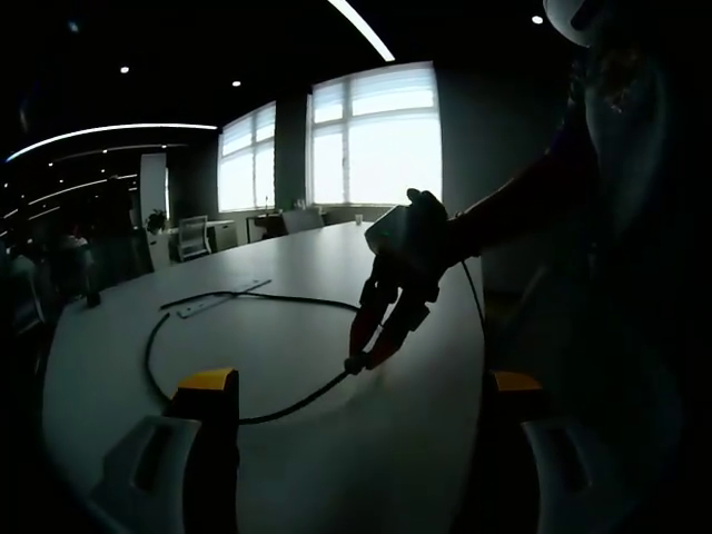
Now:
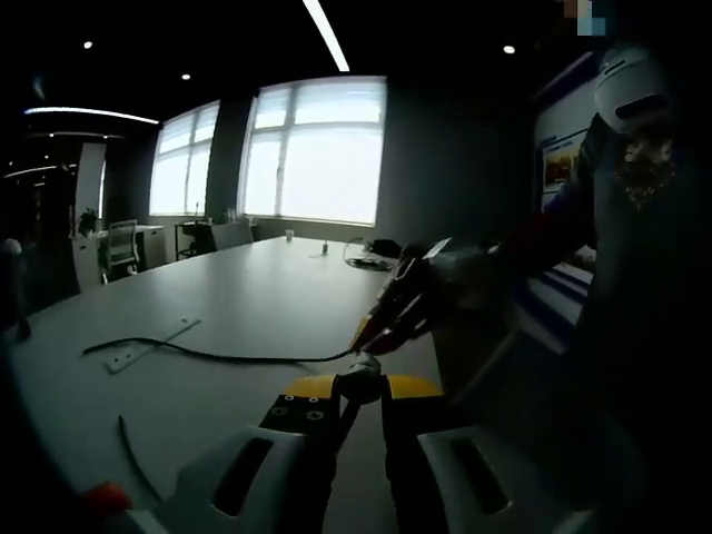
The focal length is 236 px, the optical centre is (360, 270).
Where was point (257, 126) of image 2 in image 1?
[316, 121]
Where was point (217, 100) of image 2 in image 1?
[272, 101]
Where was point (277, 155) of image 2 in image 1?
[340, 146]
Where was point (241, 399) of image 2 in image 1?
[297, 329]
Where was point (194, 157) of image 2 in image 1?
[258, 155]
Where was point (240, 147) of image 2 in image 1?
[303, 142]
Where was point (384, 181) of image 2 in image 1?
[446, 163]
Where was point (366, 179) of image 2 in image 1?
[429, 163]
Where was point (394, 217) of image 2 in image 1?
[460, 194]
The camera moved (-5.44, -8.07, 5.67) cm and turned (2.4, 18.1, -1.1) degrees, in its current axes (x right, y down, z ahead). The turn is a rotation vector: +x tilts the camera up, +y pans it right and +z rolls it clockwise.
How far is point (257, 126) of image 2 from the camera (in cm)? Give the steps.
In image 1: (316, 121)
Lens distortion: too large to triangulate
Depth: about 249.3 cm
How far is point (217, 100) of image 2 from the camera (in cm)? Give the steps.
In image 1: (272, 101)
Lens distortion: too large to triangulate
Depth: about 243.8 cm
